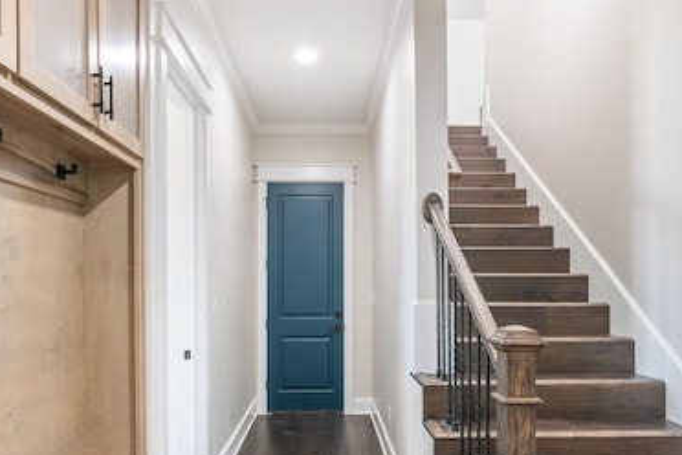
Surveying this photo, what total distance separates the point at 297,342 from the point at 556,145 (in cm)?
302

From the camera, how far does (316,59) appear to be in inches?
167

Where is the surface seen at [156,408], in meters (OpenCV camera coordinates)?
(-0.78, 0.77, 2.38)

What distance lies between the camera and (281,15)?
3.58m

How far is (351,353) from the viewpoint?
18.5ft

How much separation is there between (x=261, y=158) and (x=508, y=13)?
257cm

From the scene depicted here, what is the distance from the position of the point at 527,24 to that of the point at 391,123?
56.9 inches

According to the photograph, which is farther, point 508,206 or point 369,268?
point 369,268

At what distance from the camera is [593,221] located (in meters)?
3.54

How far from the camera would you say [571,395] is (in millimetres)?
2681

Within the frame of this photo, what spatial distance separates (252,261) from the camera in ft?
18.3

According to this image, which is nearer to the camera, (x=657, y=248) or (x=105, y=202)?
(x=105, y=202)

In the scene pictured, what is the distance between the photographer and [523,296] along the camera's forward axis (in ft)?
11.3

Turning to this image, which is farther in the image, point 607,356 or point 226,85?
point 226,85

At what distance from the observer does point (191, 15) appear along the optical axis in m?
3.18

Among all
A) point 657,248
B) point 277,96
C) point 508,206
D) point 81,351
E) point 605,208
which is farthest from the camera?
point 277,96

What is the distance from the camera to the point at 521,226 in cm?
393

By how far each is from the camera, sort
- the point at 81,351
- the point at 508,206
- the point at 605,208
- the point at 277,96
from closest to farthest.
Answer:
the point at 81,351, the point at 605,208, the point at 508,206, the point at 277,96

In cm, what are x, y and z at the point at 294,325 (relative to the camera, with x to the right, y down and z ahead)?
(-47, 99, 568)

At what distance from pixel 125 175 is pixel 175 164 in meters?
1.71

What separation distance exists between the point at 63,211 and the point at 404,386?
214 centimetres

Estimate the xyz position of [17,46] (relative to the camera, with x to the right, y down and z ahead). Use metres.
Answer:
(-0.67, -0.37, 1.23)

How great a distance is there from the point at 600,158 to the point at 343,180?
276cm
